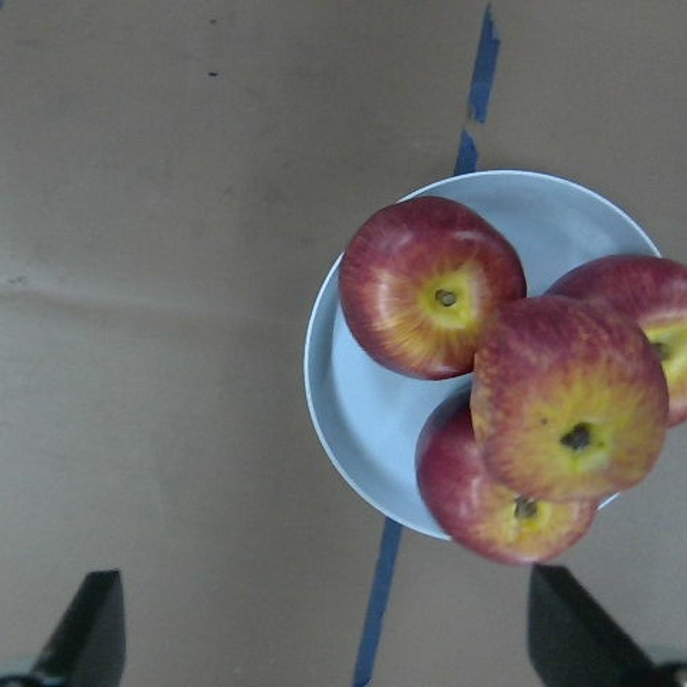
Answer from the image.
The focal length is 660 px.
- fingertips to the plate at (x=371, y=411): 18.0 cm.
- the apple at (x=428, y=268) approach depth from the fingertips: 10.4 cm.
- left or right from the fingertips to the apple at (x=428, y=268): Right.
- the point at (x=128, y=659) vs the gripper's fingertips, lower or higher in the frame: Lower.
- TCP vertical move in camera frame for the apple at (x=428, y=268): Up.
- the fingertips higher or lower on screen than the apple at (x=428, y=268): Lower.
